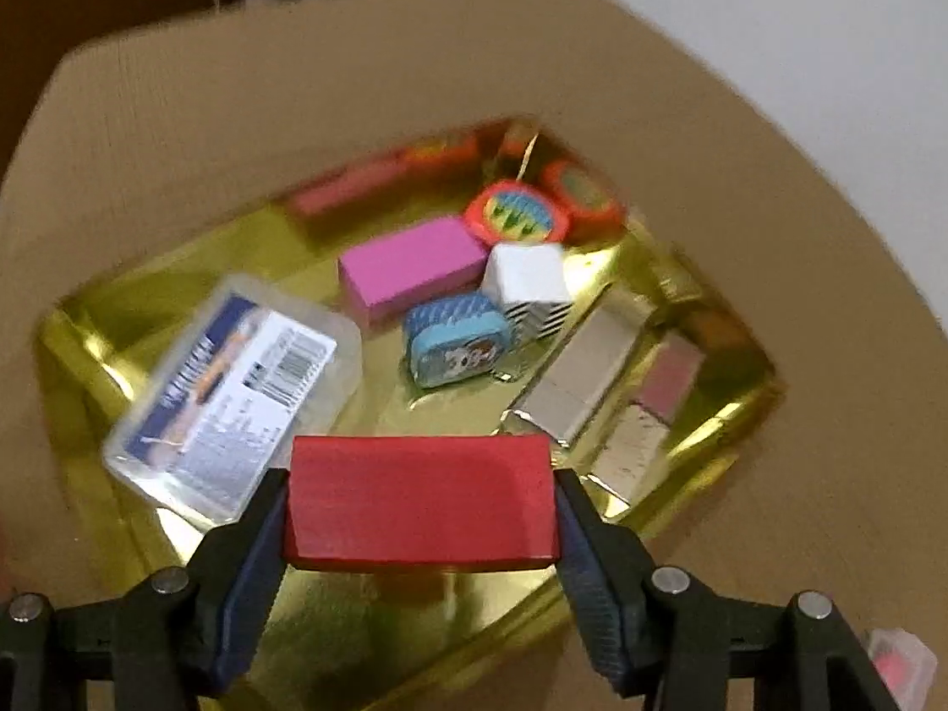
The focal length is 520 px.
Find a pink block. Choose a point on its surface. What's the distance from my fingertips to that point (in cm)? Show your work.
Where the fingertips would meet: at (429, 473), depth ≈ 12.9 cm
Pink block: at (387, 275), depth ≈ 20.5 cm
Ahead = object depth − fingertip depth = 20.5 − 12.9 = 7.6 cm
Right of the fingertips ≈ -1.6 cm
Down from the fingertips ≈ -5.9 cm
Total distance = √(ahead² + right² + down²) = √(7.6² + (-1.6)² + (-5.9)²) = 9.8 cm
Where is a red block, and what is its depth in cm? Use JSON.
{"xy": [369, 503], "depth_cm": 10.1}
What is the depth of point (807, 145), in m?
0.37
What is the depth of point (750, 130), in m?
0.35
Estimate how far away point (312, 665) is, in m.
0.14
